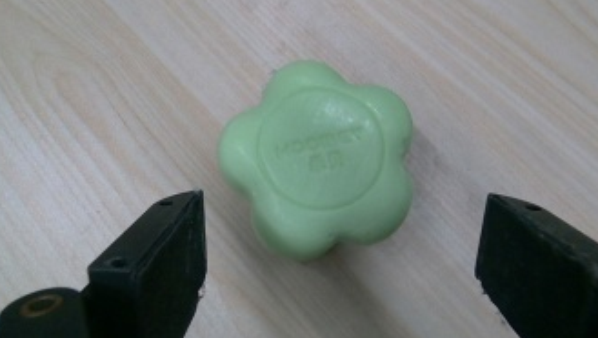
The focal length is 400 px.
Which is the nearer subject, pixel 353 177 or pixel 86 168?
pixel 353 177

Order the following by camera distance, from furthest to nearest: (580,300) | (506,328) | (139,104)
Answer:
(139,104)
(506,328)
(580,300)

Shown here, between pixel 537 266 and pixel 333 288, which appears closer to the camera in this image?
pixel 537 266

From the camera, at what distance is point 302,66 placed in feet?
0.43

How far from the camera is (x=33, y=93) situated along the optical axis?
0.537ft

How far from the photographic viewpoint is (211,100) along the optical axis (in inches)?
6.43

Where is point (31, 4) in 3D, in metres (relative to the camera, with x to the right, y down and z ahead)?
(-0.116, -0.071, 0.174)

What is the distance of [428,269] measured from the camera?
147 mm

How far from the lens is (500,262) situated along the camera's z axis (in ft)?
0.29

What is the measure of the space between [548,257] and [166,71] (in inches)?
5.90

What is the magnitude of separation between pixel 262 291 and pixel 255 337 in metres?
0.02

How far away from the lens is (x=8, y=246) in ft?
0.49

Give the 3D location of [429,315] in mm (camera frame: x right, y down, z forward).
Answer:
(48, 54, 143)

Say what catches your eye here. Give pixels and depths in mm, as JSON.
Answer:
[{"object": "green flower-shaped soap", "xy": [318, 171], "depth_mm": 119}]

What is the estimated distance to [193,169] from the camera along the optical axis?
156 millimetres

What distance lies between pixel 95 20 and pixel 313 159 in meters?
0.12

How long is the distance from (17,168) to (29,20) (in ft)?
0.21

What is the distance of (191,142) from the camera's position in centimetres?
15.9
